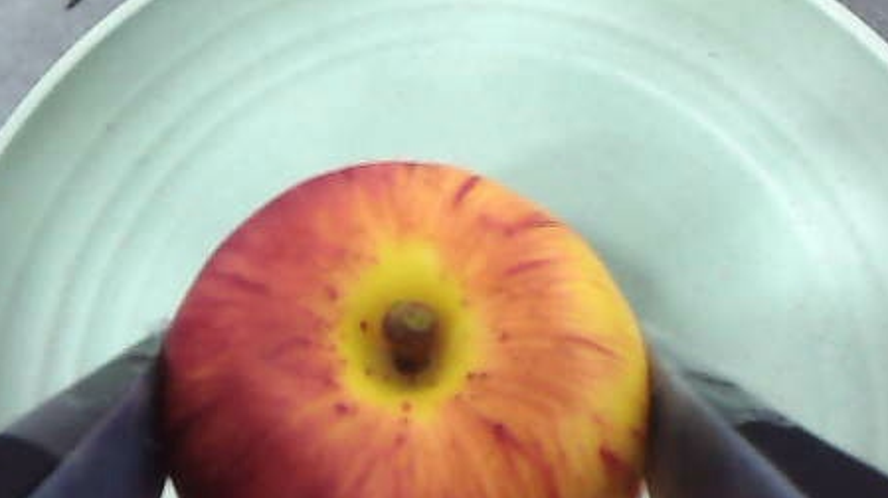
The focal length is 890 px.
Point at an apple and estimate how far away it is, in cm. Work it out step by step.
Pixel: (406, 394)
Edge pixels: (165, 415), (647, 398)
Span in the image = √((647 − 165)² + (415 − 398)²) = 482 px
Actual span ≈ 6.2 cm
Depth = focal length × actual span ÷ span in the image = 890 × 6.2 ÷ 482 = 11.4 cm
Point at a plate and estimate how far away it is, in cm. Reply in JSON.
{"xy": [801, 226], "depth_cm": 17.2}
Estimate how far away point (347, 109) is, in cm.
19.6
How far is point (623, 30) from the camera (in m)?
0.183
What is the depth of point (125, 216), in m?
0.191
